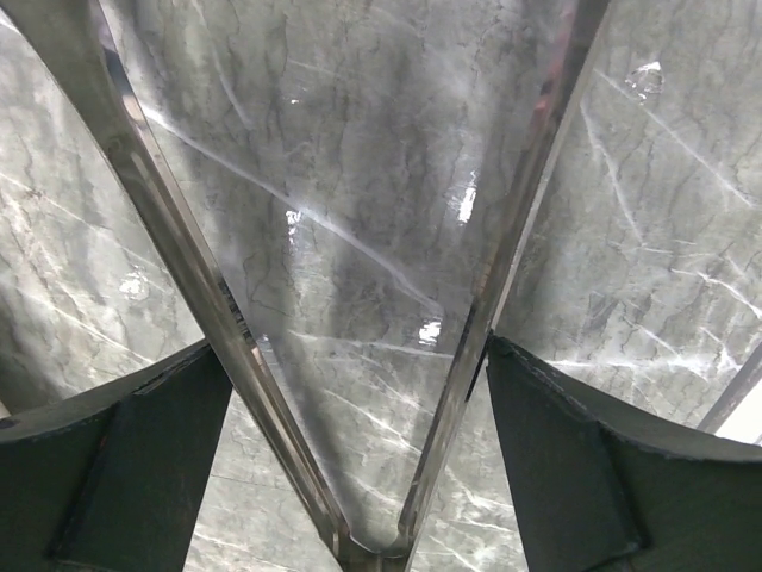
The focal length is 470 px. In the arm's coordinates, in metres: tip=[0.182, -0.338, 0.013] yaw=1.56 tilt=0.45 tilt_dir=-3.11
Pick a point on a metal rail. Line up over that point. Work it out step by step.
Metal rail: pixel (67, 30)
Spot straight below the gripper: (361, 338)
Gap right in the image ~ -0.067 m
Gap up in the image ~ 0.088 m
Image right, in the arm's axes = (cos(yaw), sin(yaw)) = (cos(1.56), sin(1.56)) = (0.011, 1.000)
Image up, in the arm's axes = (-sin(yaw), cos(yaw)) = (-1.000, 0.011)
Move = gap right * image right + gap up * image up = -0.067 * (0.011, 1.000) + 0.088 * (-1.000, 0.011) = (-0.089, -0.066) m
Target = tip + move = (0.182, -0.338) + (-0.089, -0.066) = (0.093, -0.404) m
Length of the move = sqrt((-0.089)**2 + (-0.066)**2) = 0.111 m
Lined up already (within 0.02 m)? 0.111 >= 0.02, so no
